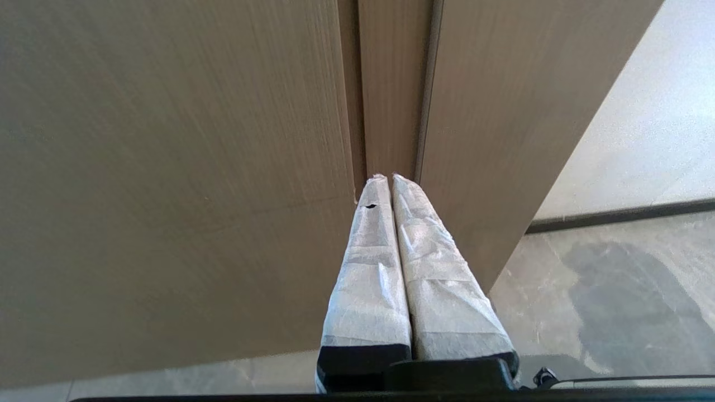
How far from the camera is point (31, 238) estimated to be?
1.155ft

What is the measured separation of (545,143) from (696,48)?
0.343m

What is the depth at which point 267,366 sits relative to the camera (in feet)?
2.357

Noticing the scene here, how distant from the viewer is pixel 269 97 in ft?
0.848

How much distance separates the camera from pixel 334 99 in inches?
10.47

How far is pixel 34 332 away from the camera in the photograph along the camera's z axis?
52.3 centimetres

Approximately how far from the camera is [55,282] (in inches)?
16.58

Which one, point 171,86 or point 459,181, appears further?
point 459,181

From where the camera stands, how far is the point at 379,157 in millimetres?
409

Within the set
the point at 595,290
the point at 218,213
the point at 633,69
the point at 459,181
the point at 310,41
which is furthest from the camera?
the point at 595,290

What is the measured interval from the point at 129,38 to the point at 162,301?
0.375m

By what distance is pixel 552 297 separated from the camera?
791mm

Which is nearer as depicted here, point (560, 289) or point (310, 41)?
point (310, 41)

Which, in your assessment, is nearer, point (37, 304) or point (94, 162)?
point (94, 162)

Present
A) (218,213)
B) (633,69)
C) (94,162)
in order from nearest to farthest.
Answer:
(94,162), (218,213), (633,69)

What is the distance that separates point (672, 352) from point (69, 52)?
3.470 ft

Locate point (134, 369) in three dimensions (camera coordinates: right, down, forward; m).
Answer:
(-0.432, 0.313, 0.709)

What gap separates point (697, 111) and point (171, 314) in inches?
36.20

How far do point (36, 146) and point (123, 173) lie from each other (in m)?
0.057

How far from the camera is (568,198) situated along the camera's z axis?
2.638ft

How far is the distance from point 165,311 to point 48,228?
213mm

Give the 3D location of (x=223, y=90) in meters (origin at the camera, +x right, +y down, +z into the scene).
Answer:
(-0.091, -0.080, 0.250)

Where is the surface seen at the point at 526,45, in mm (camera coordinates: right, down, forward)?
(142, -136, 304)
